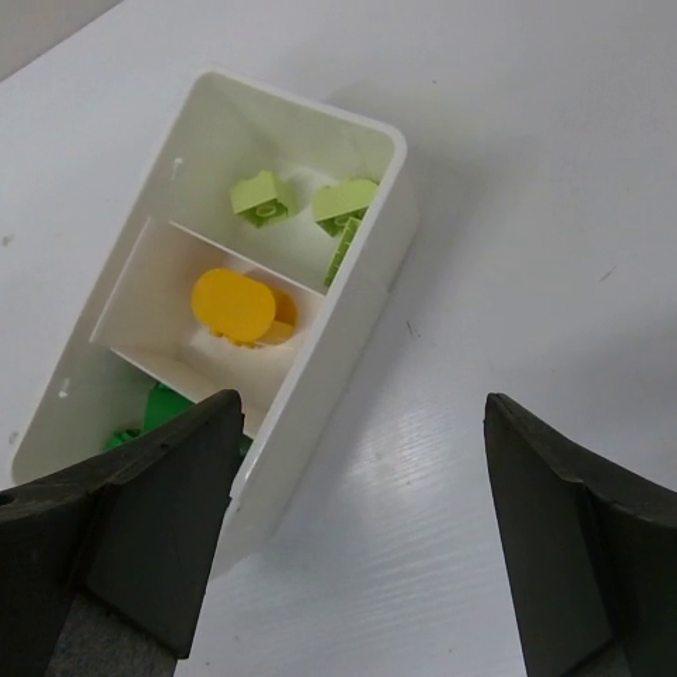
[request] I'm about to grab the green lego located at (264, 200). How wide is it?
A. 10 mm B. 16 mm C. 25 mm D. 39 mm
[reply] D. 39 mm
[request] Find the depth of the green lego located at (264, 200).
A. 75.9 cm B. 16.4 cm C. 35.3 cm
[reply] C. 35.3 cm
